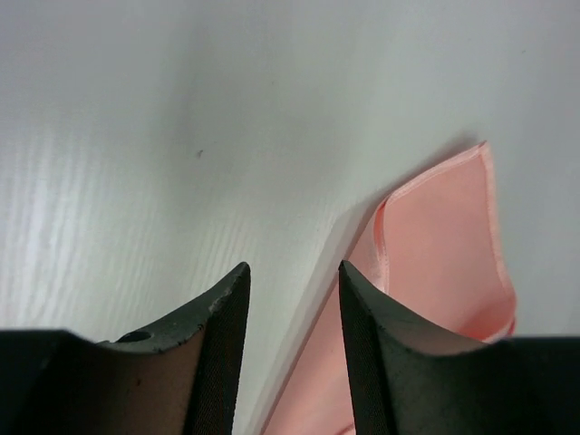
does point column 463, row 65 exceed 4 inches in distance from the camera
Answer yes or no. Yes.
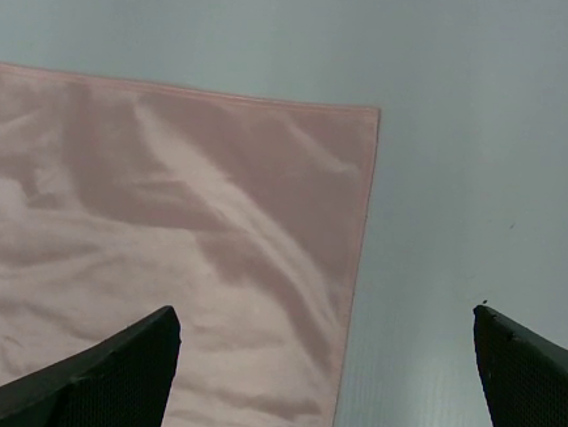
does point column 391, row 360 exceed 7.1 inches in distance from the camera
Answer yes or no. Yes.
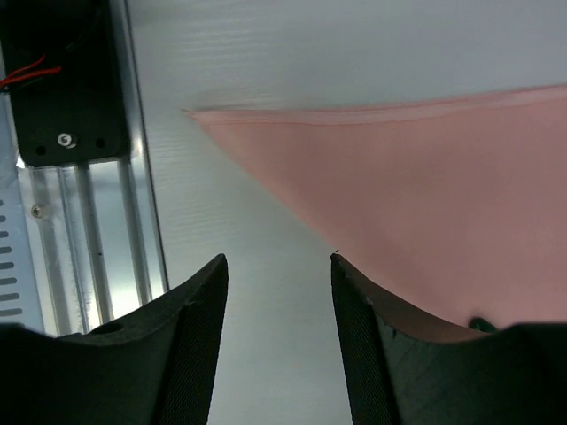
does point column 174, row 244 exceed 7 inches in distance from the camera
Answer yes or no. Yes.
